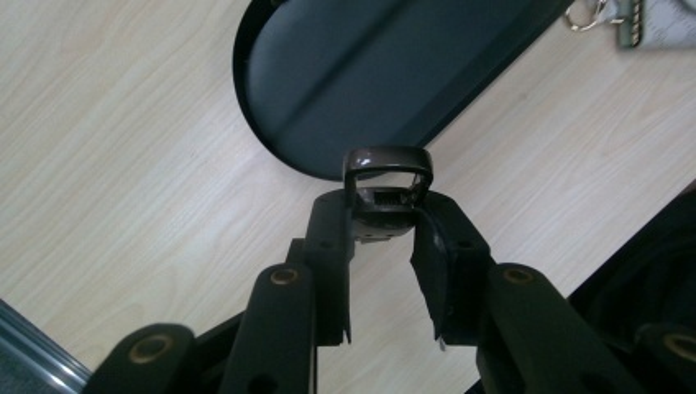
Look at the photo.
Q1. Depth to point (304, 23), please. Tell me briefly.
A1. Relative to the camera, point (304, 23) sits at a depth of 0.263 m.

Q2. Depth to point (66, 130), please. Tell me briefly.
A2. Relative to the camera, point (66, 130) sits at a depth of 0.267 m.

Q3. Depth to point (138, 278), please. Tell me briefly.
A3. Relative to the camera, point (138, 278) sits at a depth of 0.284 m.

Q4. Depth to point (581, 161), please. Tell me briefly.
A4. Relative to the camera, point (581, 161) sits at a depth of 0.286 m.

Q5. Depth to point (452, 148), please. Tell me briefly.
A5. Relative to the camera, point (452, 148) sits at a depth of 0.281 m.

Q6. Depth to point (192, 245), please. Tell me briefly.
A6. Relative to the camera, point (192, 245) sits at a depth of 0.282 m.

